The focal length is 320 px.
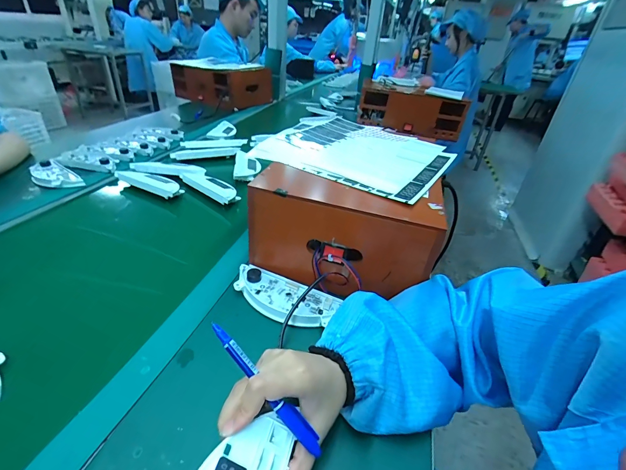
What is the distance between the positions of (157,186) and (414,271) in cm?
55.6

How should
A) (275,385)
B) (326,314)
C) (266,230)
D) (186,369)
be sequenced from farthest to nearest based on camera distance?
(266,230)
(326,314)
(186,369)
(275,385)

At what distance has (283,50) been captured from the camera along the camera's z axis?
152.8cm

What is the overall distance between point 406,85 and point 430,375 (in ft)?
4.274

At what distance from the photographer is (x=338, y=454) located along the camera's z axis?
0.305 m

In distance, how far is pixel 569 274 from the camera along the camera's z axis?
1.913 meters

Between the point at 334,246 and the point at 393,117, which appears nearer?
the point at 334,246

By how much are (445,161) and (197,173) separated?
549mm

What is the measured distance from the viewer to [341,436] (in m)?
0.314

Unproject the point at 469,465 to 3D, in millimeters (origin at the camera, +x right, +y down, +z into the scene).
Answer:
(491, 725, 993)

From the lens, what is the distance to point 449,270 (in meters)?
1.926

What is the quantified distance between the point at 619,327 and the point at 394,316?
0.609 feet

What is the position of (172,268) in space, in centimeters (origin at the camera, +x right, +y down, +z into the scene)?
(-22.9, 5.5, 51.5)

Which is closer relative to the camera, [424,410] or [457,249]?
[424,410]

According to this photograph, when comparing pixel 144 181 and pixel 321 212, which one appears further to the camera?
pixel 144 181

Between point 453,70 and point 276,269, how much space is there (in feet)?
7.451

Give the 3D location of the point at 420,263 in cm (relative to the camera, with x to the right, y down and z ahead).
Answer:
(15.3, 4.1, 45.0)

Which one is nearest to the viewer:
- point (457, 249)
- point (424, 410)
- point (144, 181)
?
point (424, 410)

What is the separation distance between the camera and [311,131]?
64.0cm

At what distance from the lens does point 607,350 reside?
0.214m

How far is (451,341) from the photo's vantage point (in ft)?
1.203

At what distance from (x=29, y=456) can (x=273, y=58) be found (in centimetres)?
161.3

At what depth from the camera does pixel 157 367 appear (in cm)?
35.8
